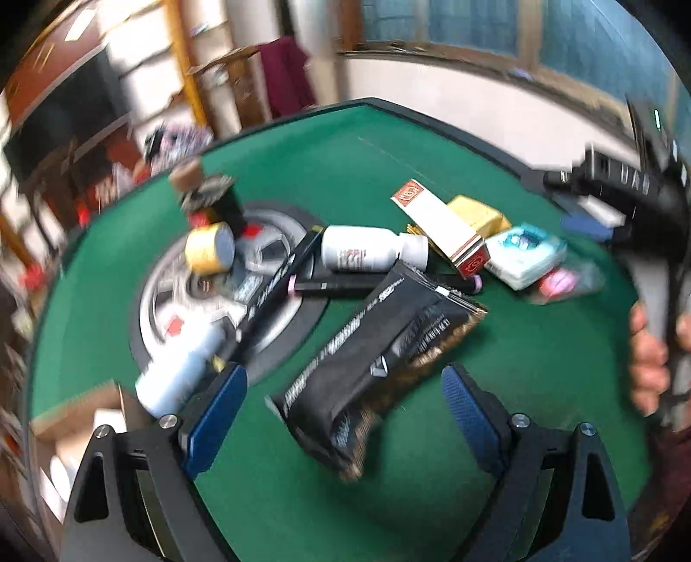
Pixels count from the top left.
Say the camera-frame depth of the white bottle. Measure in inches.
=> approximately 7.7 inches
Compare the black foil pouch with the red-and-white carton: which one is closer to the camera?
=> the black foil pouch
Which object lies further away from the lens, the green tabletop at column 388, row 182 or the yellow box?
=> the green tabletop
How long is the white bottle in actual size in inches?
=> approximately 3.3 inches
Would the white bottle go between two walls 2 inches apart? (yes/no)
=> yes
